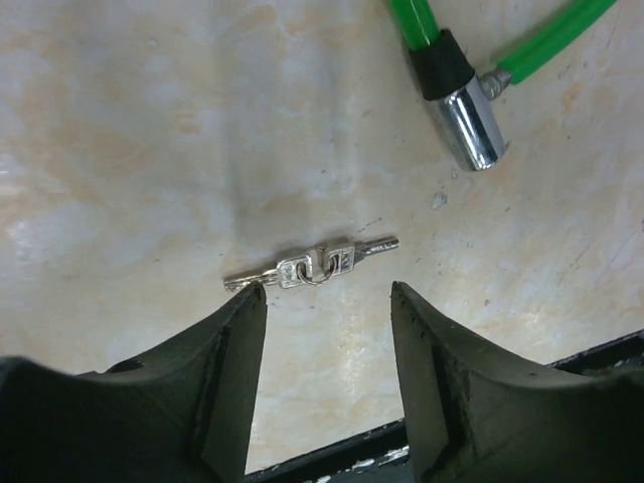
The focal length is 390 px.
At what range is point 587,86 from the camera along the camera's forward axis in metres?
0.197

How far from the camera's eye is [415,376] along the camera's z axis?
0.351 ft

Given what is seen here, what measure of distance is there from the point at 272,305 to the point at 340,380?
0.250 ft

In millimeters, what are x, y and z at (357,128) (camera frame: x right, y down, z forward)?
(13, -48, 166)

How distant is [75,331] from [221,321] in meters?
0.101

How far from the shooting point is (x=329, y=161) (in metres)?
0.168

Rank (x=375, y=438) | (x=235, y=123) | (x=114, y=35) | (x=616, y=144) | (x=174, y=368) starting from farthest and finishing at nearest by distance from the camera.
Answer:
(x=375, y=438), (x=616, y=144), (x=235, y=123), (x=114, y=35), (x=174, y=368)

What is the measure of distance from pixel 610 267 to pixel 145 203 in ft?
0.994

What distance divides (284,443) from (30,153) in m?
0.207

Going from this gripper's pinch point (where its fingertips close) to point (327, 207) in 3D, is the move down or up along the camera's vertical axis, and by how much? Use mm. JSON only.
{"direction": "up", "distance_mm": 35}

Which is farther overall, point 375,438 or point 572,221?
point 375,438

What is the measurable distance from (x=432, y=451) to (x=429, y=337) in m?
0.026

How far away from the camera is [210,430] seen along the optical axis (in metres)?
0.084

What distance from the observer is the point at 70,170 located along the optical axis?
137 millimetres

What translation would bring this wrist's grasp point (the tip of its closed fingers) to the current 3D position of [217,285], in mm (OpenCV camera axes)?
(-50, 0, 29)

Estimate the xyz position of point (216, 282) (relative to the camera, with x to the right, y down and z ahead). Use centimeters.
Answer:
(-5.0, 1.8, 17.7)

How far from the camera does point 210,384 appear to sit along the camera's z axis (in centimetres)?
8.4

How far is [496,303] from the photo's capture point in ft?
0.830

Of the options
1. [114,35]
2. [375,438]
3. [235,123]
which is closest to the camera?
[114,35]

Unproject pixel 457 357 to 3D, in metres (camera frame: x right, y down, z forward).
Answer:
(0.026, 0.024, 0.080)

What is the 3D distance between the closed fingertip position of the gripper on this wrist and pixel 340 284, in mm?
53

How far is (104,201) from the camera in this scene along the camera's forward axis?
0.145 m

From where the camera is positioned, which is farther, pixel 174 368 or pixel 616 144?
pixel 616 144

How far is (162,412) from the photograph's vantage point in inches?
2.39

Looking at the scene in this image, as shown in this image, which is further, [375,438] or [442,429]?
[375,438]

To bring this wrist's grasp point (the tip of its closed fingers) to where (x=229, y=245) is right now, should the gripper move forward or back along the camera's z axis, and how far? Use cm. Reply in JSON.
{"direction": "forward", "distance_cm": 2.1}

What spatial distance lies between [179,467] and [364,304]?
5.89 inches
